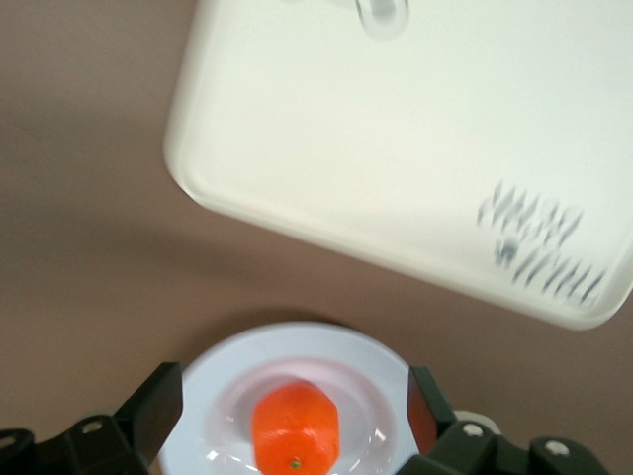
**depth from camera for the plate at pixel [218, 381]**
29.6 centimeters

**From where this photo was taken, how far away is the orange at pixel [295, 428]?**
27.6 centimeters

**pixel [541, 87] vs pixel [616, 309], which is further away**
pixel [616, 309]

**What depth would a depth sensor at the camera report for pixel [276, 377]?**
30.9 centimeters

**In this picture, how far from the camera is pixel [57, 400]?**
31.7 centimeters

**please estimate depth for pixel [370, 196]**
28.5 centimeters

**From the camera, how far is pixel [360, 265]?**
30.2 centimeters

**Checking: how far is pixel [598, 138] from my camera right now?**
28.5 centimeters

